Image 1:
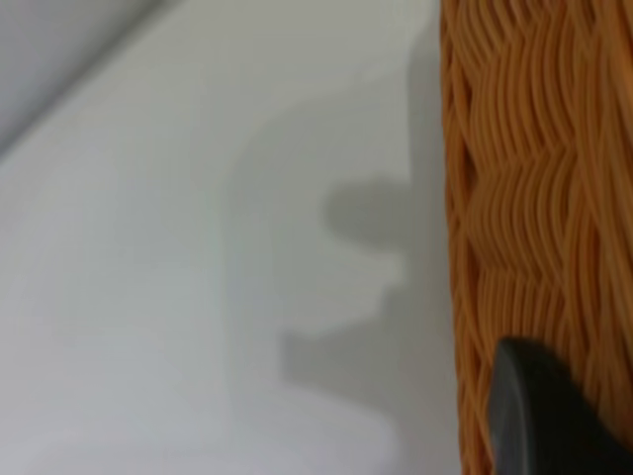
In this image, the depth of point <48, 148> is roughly 33.4 centimeters.
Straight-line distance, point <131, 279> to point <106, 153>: 6.9 centimeters.
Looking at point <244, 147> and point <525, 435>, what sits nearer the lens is point <525, 435>.
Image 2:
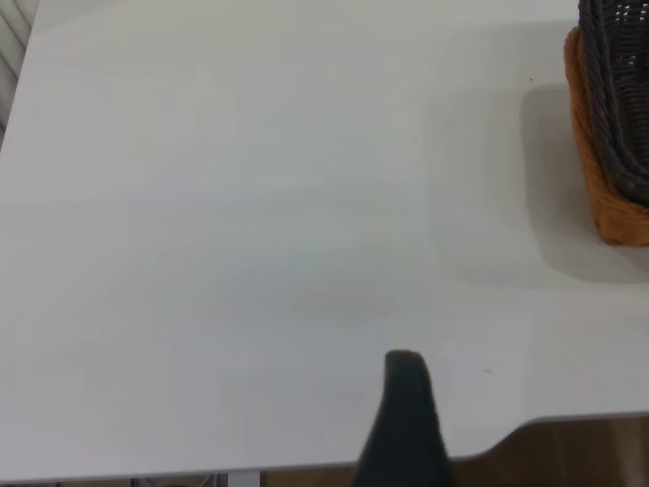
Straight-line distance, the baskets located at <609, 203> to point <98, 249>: 41.3 centimeters.
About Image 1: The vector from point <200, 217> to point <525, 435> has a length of 24.5 centimeters.
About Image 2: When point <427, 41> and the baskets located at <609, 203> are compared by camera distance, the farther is point <427, 41>.
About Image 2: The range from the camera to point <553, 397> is 47.6 centimeters.
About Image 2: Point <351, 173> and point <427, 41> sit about 18.0 centimeters from each other.
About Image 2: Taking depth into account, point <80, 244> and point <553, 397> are 41.2 centimeters apart.
